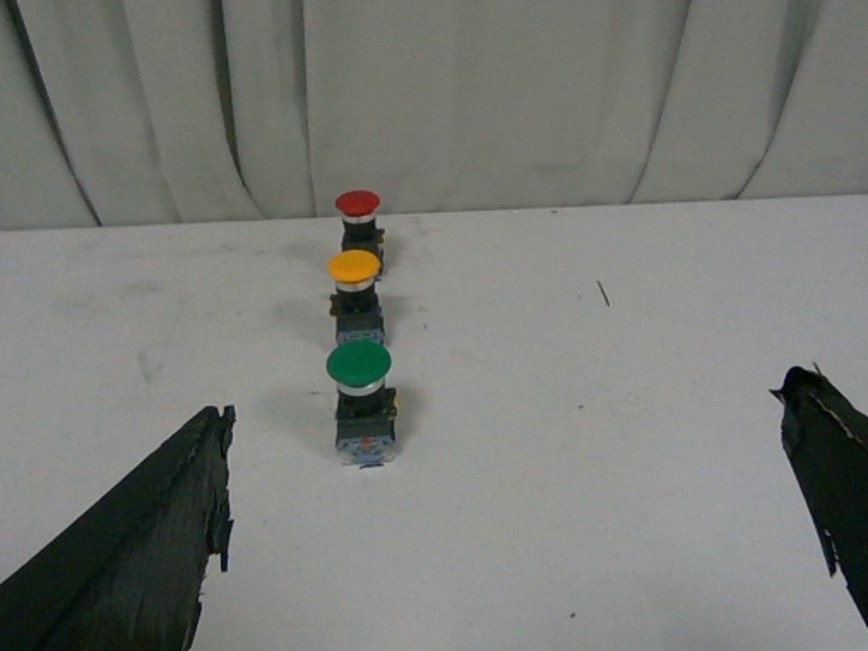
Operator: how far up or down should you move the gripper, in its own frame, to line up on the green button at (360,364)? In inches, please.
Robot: The gripper should go 7.3 inches down.
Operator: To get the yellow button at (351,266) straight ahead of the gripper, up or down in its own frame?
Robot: Move down.
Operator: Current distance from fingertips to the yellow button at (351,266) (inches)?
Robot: About 15.6 inches straight-line.
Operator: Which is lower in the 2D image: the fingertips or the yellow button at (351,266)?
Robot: In the 2D image, the fingertips appear lower than the yellow button at (351,266).
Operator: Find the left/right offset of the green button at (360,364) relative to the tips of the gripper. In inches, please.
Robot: 1.8 inches left.
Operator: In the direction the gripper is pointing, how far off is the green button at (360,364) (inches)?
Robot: Around 9.4 inches to go.
